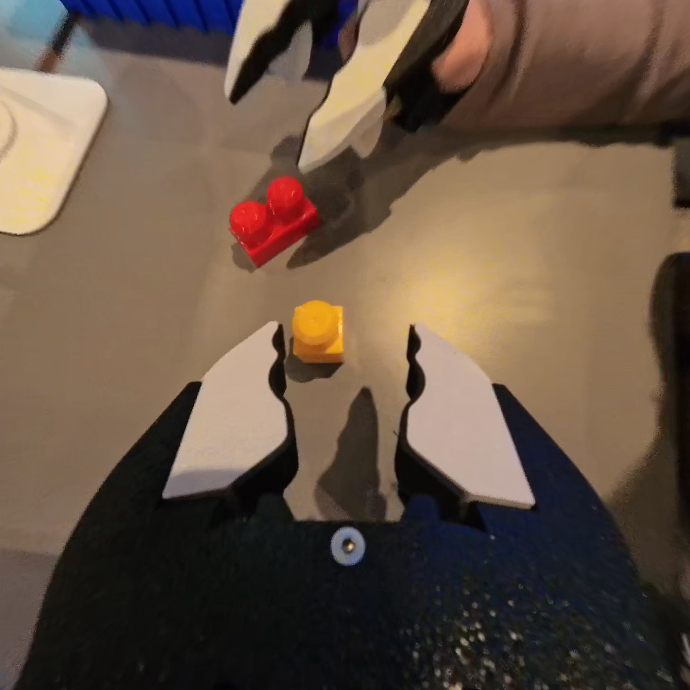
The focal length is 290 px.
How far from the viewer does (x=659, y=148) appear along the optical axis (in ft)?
0.798

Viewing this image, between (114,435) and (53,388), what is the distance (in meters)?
0.065

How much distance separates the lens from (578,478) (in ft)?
0.212

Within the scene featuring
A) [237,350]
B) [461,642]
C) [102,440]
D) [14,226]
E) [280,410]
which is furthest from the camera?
[14,226]

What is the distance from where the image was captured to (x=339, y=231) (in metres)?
0.241

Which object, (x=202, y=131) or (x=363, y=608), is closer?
(x=363, y=608)

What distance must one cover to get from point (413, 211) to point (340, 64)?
6.83 inches

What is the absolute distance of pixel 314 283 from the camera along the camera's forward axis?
23.3 centimetres

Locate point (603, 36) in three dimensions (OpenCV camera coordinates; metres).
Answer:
(0.172, -0.205, 0.193)

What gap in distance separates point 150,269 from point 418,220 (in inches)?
8.92

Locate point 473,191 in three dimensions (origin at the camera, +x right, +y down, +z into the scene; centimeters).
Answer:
(10.8, -12.9, 24.3)

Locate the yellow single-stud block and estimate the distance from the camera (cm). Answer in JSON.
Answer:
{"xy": [319, 334], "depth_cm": 16.4}

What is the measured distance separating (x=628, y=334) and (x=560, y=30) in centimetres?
21.2

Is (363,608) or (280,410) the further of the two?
(280,410)

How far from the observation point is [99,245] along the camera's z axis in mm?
248

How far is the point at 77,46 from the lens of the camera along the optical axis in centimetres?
29.8

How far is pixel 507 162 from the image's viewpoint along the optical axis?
24.7cm

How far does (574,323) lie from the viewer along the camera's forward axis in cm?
21.6
